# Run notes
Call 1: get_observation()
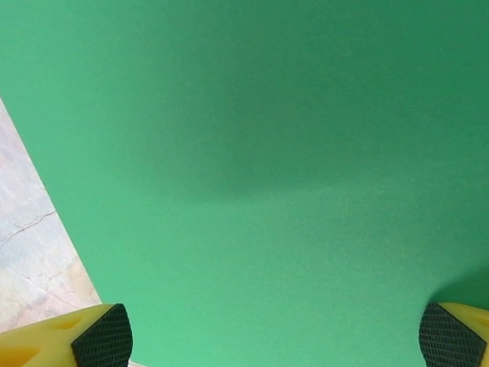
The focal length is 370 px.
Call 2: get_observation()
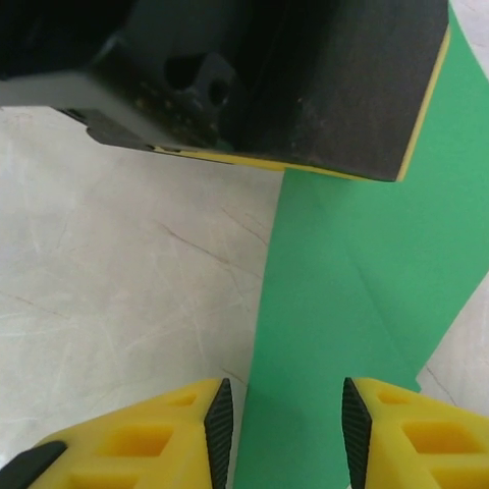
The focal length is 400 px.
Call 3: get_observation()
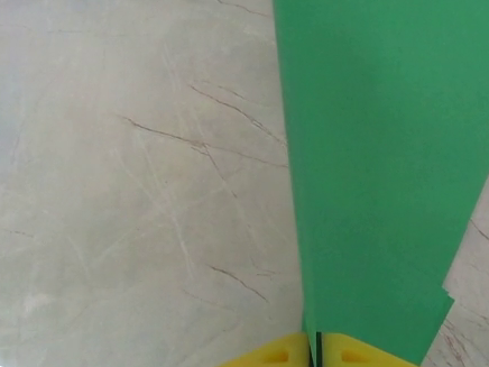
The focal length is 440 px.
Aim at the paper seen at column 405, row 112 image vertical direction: Up
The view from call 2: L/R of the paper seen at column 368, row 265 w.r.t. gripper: Right
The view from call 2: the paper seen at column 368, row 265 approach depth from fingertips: 7 cm
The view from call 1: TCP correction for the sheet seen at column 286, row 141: Right: 0 cm, then up: 4 cm
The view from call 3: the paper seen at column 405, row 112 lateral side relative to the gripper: Right
